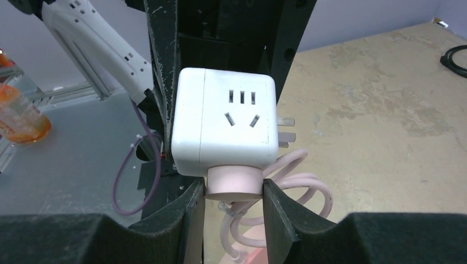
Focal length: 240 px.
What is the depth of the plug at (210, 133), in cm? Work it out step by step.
Real size ≈ 5.6 cm
Endpoints: (173, 130), (277, 141)
Size in the image = sqrt((277 - 173)^2 + (141 - 130)^2) = 105 px
Depth = focal length * real size / size in the image = 240 * 5.6 / 105 = 12.8 cm
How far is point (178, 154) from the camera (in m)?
0.123
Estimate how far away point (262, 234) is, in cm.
37.0
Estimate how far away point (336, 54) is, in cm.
66.7
